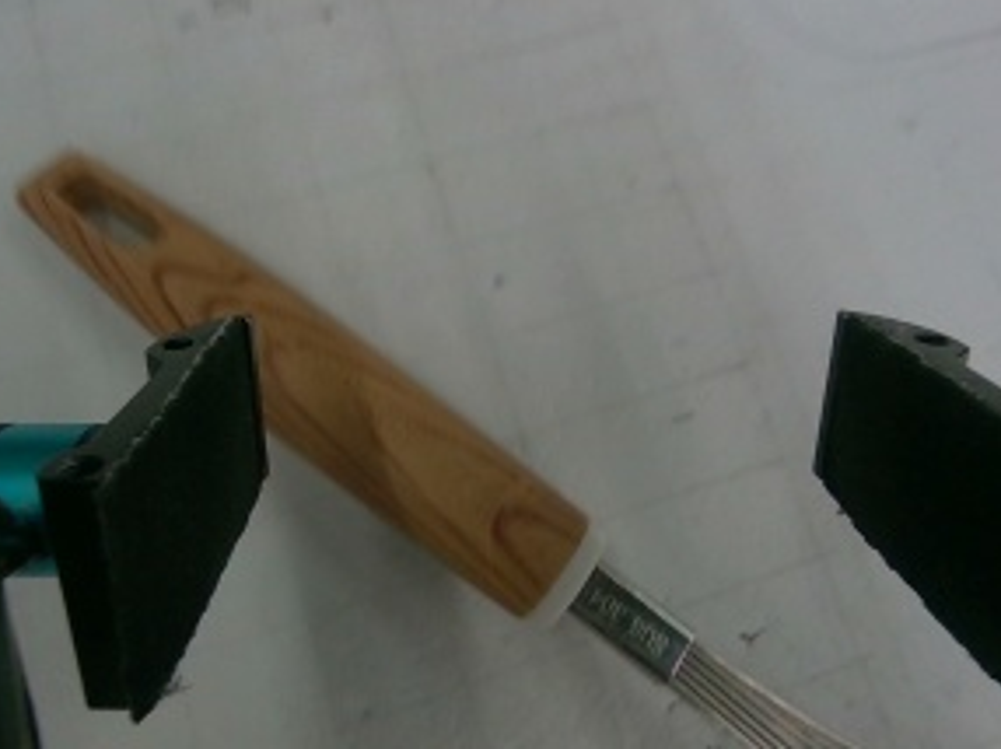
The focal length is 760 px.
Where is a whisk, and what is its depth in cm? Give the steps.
Location: (355, 425)
Edge pixels: (392, 522), (467, 425)
Apparent span = sqrt((467 - 392)^2 + (522 - 425)^2) = 123 px
True span: about 2.0 cm
Depth = focal length * true span / apparent span = 760 * 2.0 / 123 = 12.4 cm
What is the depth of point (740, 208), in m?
0.15
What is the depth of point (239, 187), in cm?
14.8
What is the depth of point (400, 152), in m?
0.15
